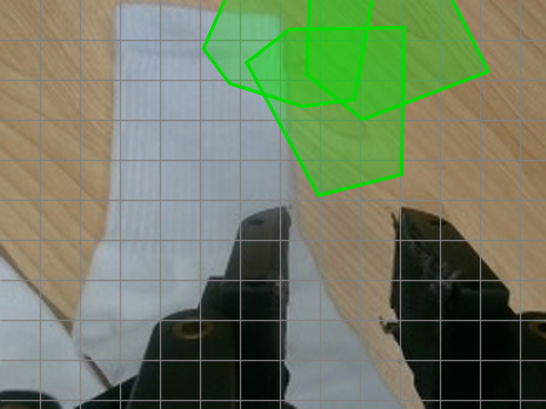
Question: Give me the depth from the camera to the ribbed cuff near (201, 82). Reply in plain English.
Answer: It's roughly 21.0 centimeters from the lens.

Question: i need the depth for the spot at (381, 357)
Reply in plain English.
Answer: Its depth is about 18.8 centimeters.

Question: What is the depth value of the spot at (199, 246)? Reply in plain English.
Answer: I'd estimate 18.9 centimeters.

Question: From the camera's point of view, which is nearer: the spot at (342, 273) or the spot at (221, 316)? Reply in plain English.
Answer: Looks like the spot at (221, 316).

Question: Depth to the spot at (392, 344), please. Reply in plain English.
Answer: The spot at (392, 344) sits about 19.0 centimeters away.

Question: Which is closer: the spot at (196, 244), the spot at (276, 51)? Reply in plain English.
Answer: The spot at (196, 244) is nearer the lens.

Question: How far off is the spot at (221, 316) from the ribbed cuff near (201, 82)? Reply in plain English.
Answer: My estimate is 15.3 centimeters.

